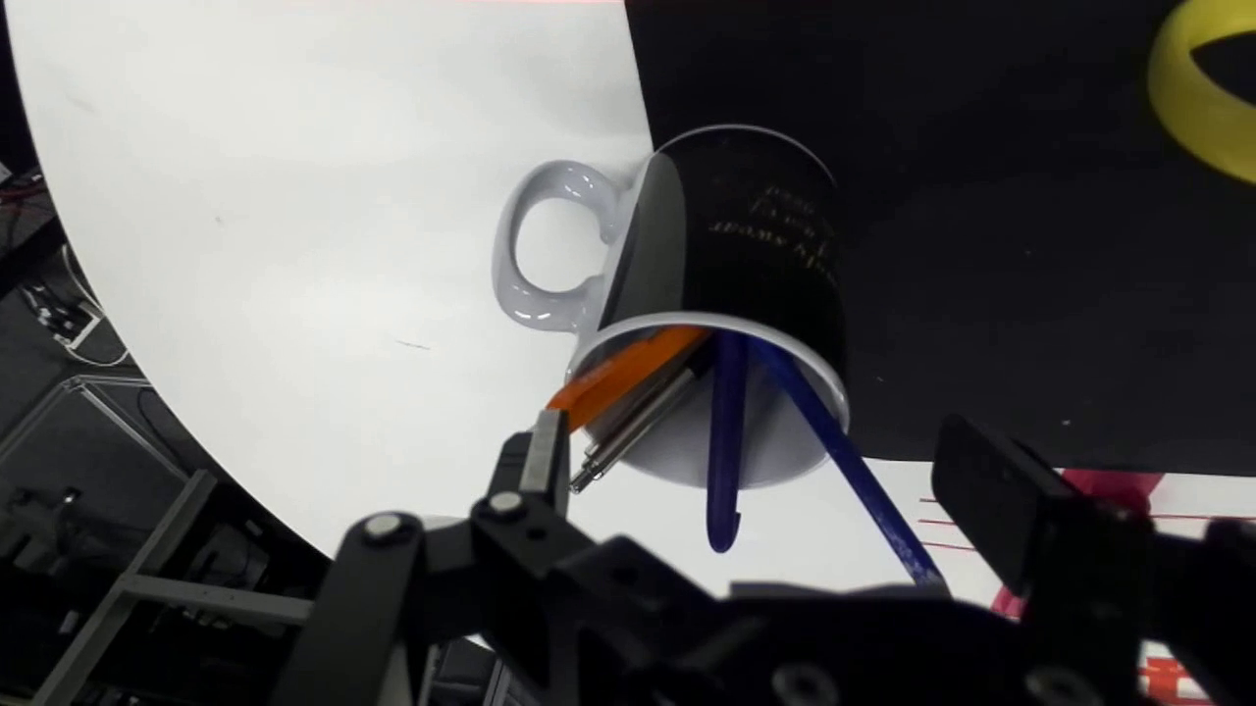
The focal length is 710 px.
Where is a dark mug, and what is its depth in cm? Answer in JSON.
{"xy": [717, 228], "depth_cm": 21.8}
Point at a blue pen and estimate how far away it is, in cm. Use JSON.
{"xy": [869, 493], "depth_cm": 20.0}
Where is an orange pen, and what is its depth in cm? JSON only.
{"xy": [595, 390], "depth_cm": 21.7}
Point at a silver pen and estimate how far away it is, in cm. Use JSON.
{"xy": [630, 428], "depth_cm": 23.6}
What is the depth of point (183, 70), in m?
0.298
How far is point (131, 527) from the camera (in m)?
2.568
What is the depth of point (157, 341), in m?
0.450
